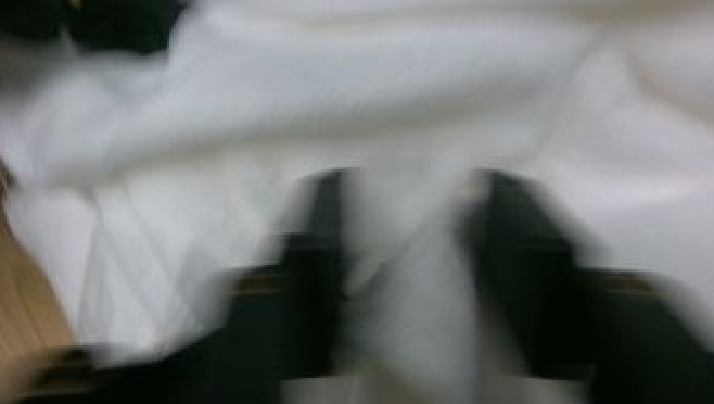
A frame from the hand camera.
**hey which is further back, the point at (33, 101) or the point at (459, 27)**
The point at (33, 101)

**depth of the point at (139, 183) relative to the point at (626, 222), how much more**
4.8 cm

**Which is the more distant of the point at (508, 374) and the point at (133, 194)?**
The point at (133, 194)

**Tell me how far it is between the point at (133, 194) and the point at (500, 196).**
12.1 cm

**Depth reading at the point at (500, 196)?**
9.5 cm

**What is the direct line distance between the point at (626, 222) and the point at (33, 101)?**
19.4 cm

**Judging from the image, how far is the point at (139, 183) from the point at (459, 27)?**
11.6 cm

